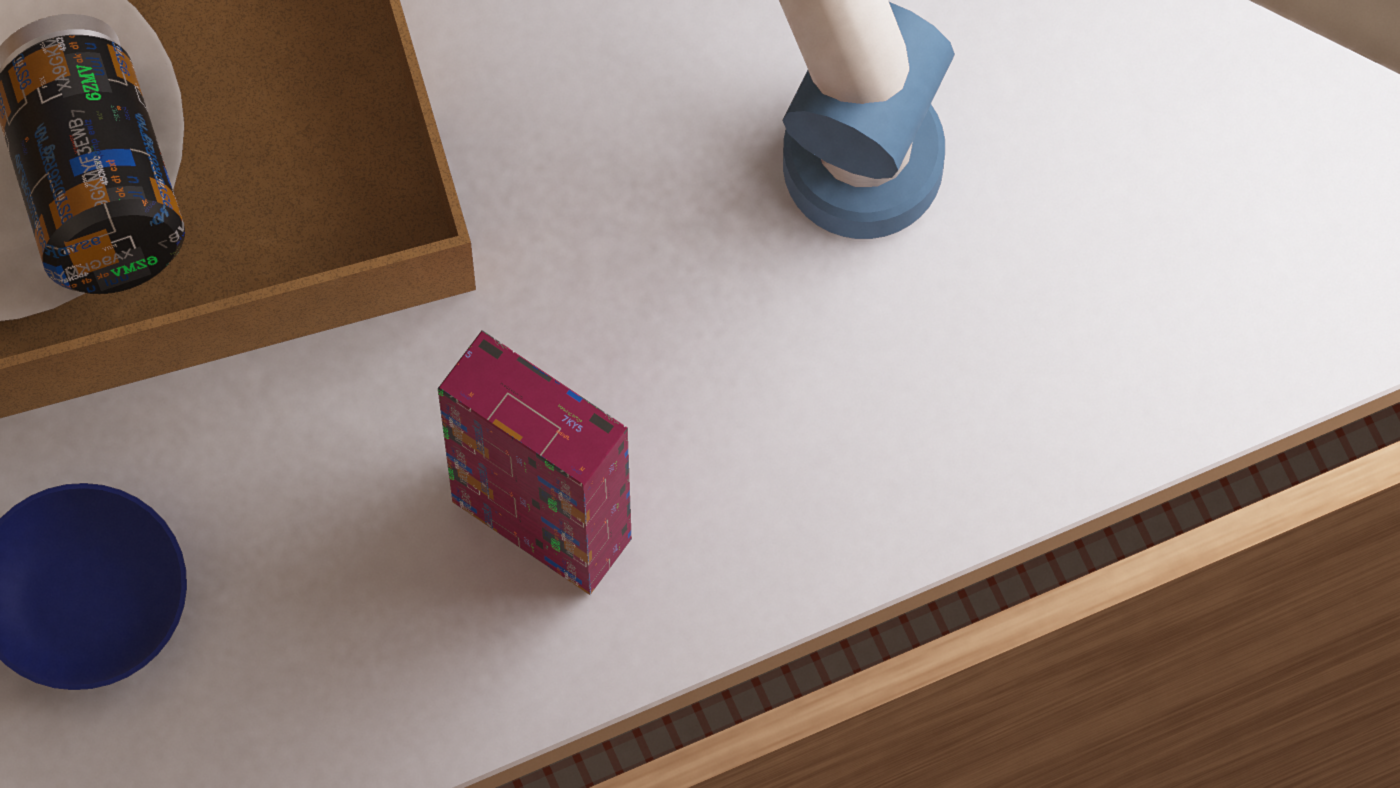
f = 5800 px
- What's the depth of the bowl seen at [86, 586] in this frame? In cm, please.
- 311 centimeters
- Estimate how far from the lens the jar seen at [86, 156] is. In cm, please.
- 308 centimeters
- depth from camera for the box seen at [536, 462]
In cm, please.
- 295 centimeters
